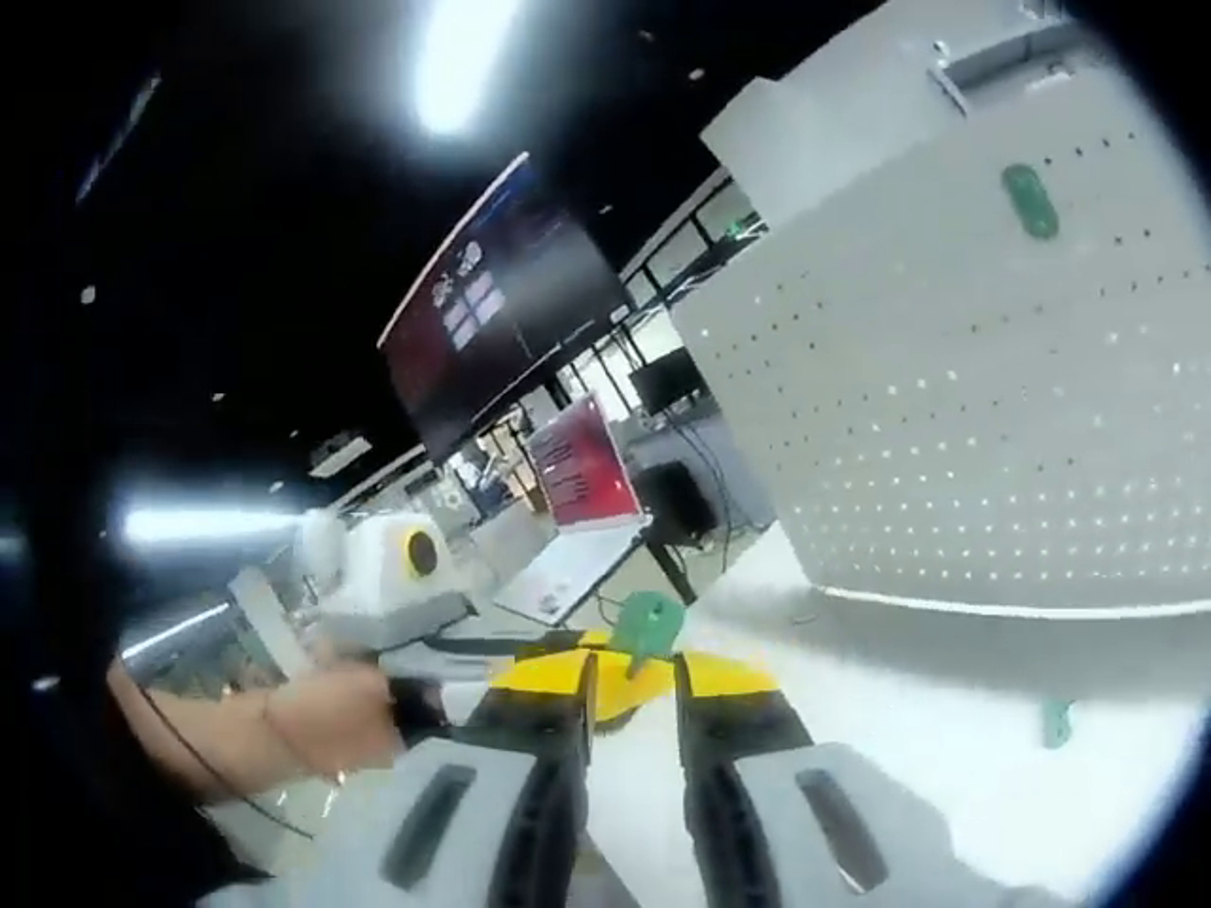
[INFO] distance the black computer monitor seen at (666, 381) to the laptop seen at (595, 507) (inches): 91.1
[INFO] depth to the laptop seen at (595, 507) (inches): 31.2
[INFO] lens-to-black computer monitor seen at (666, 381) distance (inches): 116.8
